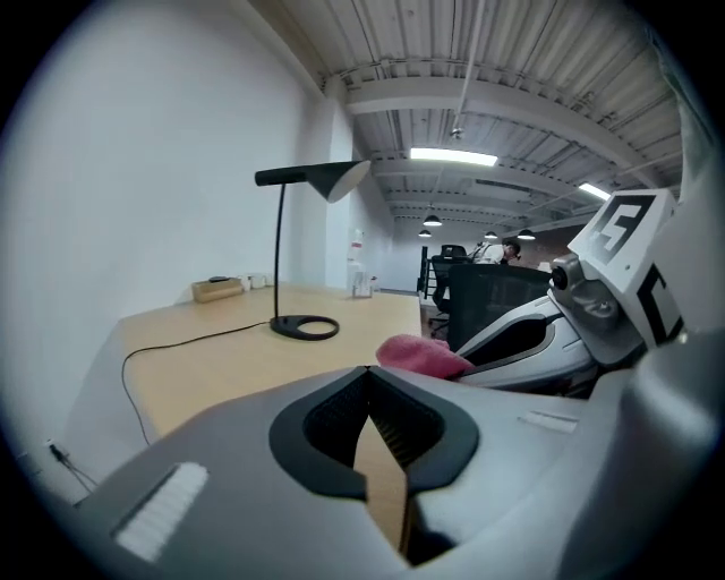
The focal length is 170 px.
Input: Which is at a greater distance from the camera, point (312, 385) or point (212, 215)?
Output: point (212, 215)
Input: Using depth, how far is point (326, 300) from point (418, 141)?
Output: 311.4 cm
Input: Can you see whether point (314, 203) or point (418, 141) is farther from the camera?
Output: point (418, 141)
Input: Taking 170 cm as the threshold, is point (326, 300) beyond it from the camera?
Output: no
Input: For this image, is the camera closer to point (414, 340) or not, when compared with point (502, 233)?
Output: yes
